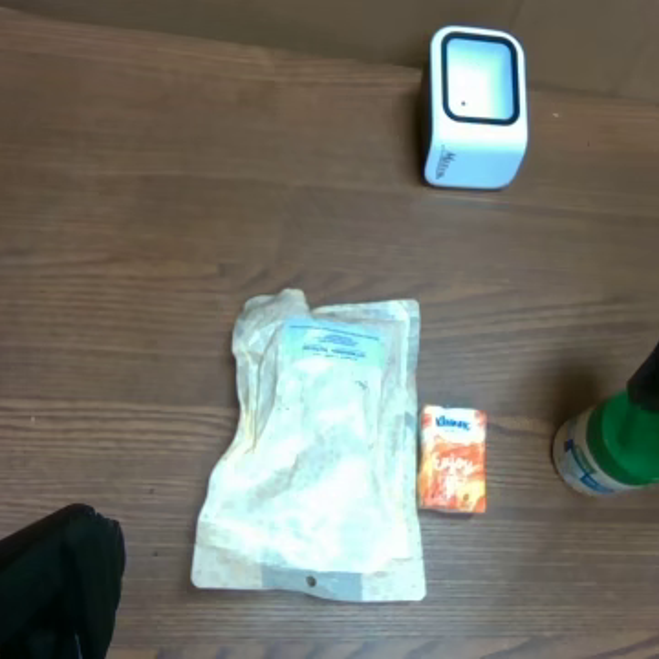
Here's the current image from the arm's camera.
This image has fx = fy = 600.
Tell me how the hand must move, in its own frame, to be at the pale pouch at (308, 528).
left: 5.8 centimetres, down: 22.5 centimetres, forward: 23.2 centimetres
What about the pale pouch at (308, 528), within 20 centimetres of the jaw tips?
no
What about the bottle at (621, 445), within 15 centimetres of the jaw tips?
no
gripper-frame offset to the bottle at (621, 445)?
right: 15.6 centimetres, down: 17.7 centimetres, forward: 26.0 centimetres
